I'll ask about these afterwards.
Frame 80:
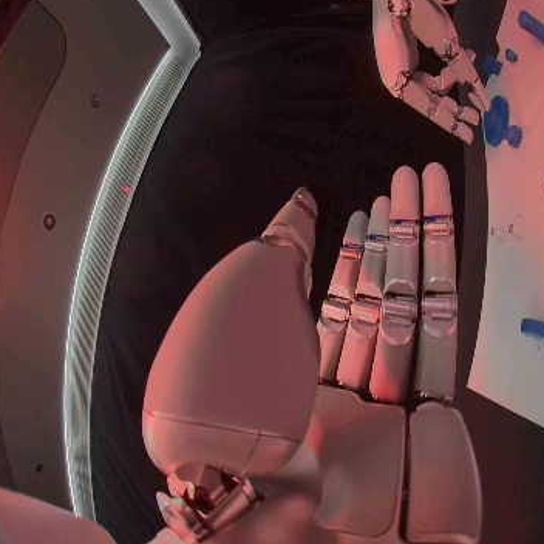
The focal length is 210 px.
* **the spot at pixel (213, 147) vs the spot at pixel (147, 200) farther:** spot at pixel (147, 200)
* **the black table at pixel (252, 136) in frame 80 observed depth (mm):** 753
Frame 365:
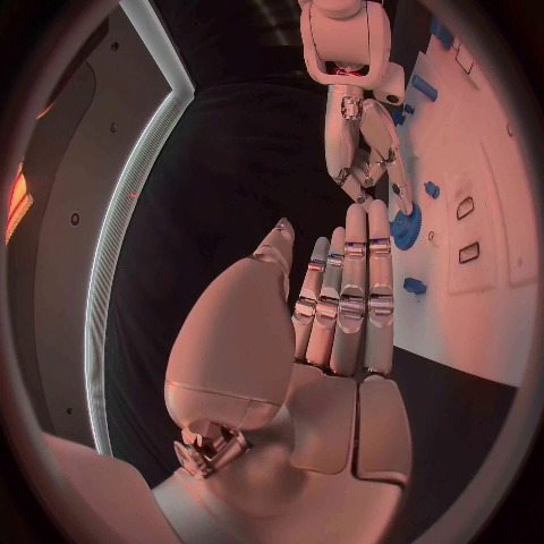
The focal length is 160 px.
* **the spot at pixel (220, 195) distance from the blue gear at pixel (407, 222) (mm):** 725
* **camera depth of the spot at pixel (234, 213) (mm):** 653
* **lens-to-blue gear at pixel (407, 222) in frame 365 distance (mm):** 172
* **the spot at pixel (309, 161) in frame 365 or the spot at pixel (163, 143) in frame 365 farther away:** spot at pixel (163, 143) in frame 365
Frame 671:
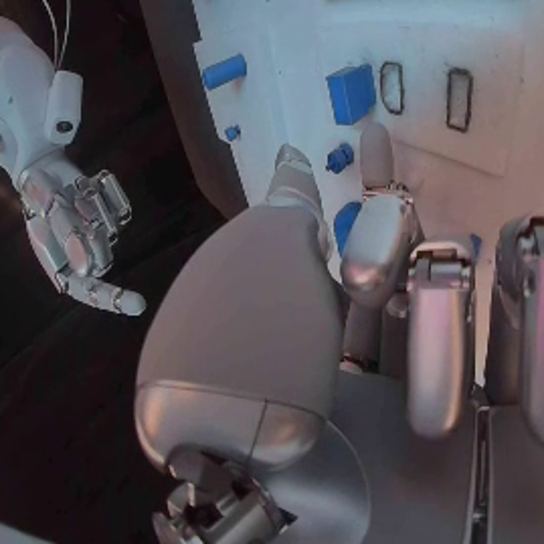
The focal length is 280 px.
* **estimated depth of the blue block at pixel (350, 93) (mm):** 121
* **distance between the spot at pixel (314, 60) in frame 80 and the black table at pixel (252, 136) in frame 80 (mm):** 395
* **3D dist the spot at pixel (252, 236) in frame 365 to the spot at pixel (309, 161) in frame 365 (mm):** 381
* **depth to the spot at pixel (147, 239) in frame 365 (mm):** 741
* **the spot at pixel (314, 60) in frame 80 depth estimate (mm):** 712
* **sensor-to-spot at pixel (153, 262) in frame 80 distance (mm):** 857
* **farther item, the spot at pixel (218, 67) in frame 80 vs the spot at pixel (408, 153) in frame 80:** spot at pixel (218, 67) in frame 80
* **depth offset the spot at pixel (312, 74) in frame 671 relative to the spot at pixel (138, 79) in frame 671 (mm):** -609
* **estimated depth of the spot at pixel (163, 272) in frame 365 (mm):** 681
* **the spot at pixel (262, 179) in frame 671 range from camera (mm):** 306
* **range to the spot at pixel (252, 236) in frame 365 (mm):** 625
